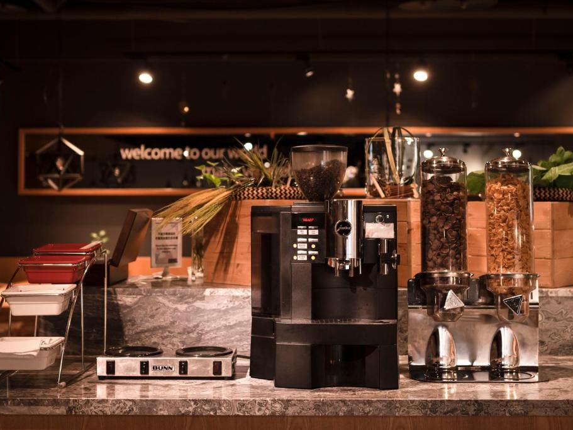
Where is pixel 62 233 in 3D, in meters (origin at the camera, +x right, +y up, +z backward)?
(-2.08, -0.18, -6.13)

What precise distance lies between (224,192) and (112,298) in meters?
0.50

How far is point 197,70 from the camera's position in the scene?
611 centimetres

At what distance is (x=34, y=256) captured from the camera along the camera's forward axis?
1.87 m

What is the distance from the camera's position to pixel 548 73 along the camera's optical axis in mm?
6028

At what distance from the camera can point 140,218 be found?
2249 mm

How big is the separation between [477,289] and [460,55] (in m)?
4.36

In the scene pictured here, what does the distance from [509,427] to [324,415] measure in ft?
1.53

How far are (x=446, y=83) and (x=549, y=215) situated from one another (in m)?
4.19

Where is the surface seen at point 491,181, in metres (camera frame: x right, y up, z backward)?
(0.60, 0.10, -1.95)

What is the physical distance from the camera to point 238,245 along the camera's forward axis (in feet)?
7.16

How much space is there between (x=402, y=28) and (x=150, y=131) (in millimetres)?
2497

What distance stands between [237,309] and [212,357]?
27 centimetres

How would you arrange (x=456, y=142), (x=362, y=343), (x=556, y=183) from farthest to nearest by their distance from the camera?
(x=456, y=142) > (x=556, y=183) > (x=362, y=343)

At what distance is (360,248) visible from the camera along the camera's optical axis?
5.75 ft

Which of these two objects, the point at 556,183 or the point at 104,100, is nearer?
the point at 556,183

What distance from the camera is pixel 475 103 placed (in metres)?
5.98

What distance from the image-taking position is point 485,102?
19.7ft

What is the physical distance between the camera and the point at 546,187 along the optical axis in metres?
2.12

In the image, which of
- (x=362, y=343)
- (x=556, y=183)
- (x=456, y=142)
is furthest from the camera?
(x=456, y=142)

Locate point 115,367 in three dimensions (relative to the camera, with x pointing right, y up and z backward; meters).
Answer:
(-0.48, -0.43, -1.84)

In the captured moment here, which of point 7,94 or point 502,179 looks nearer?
point 502,179
